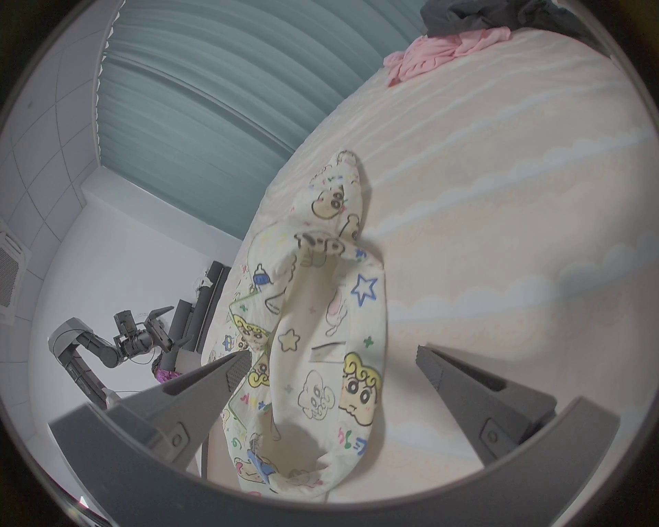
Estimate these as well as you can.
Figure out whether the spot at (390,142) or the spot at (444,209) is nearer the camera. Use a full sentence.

Checking the spot at (444,209) against the spot at (390,142), the one with less depth is the spot at (444,209).

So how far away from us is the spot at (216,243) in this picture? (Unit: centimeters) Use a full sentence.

The camera is separated from the spot at (216,243) by 225.9 centimeters.

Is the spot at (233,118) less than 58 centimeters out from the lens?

no

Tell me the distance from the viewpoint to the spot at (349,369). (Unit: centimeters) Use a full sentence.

The picture puts the spot at (349,369) at a depth of 11.3 centimeters.

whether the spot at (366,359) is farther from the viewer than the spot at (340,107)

no

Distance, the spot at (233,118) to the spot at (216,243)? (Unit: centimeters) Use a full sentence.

The vector from the spot at (233,118) to the spot at (216,243) has a length of 169.2 centimeters.

